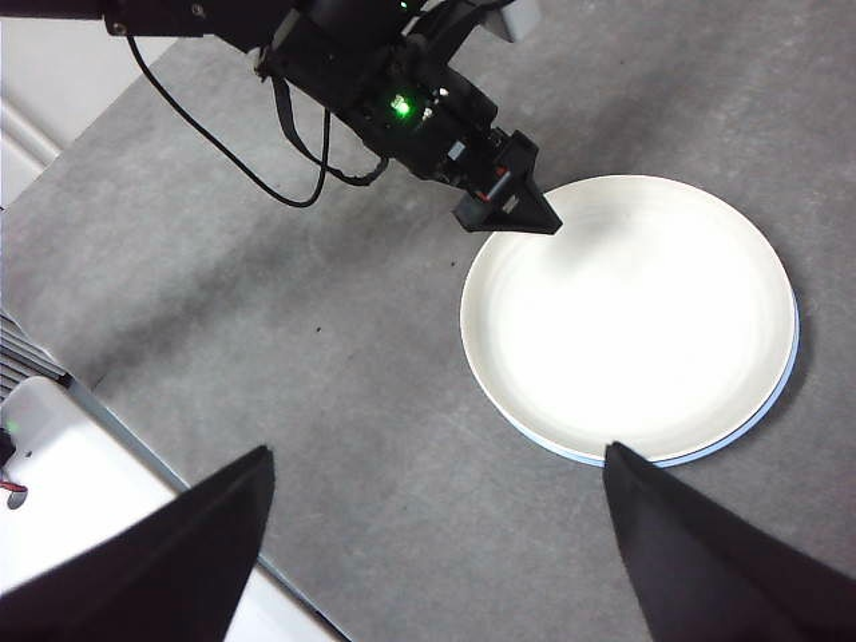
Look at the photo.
Question: How far forward until the jaws are level with the white plate at 630,313?
Answer: Approximately 28.1 centimeters.

Question: How much further along its pointing direction must the tool tip go to reach the level of the blue plate at 733,435?
Answer: Approximately 19.2 centimeters.

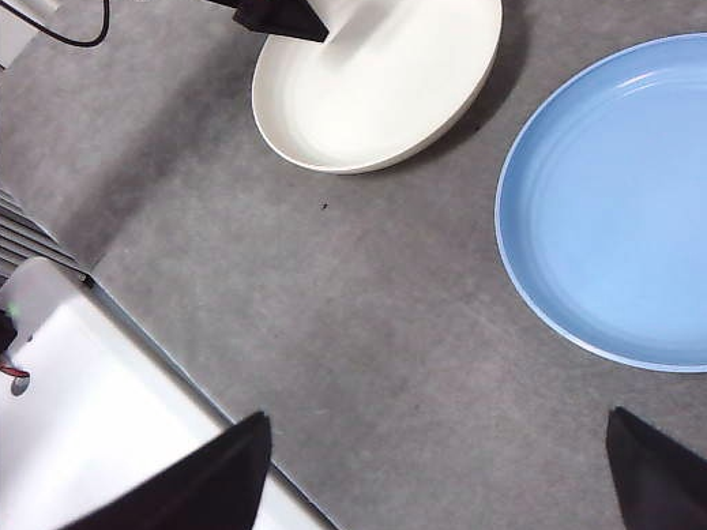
Question: How far forward until the jaws are level with the white ledge at 101,436?
Answer: Approximately 26.2 centimeters.

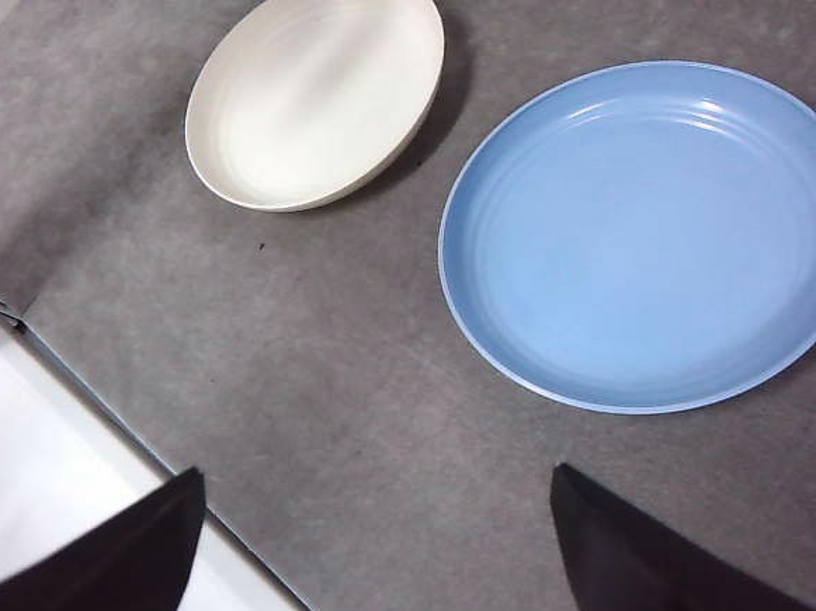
Question: How far forward until the jaws are level with the blue plate at 634,232?
Answer: Approximately 23.7 centimeters.

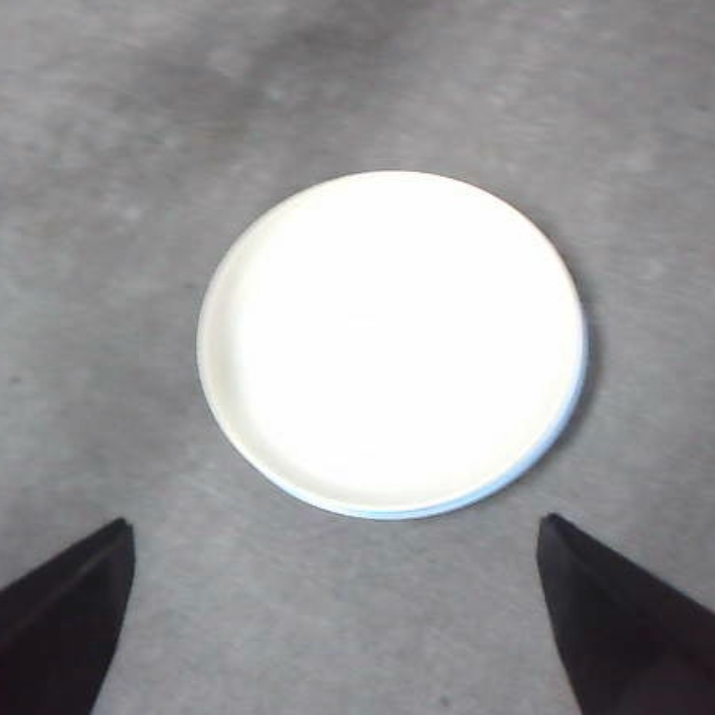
Question: How far forward until the jaws are level with the white plate at 391,342?
Answer: Approximately 29.6 centimeters.

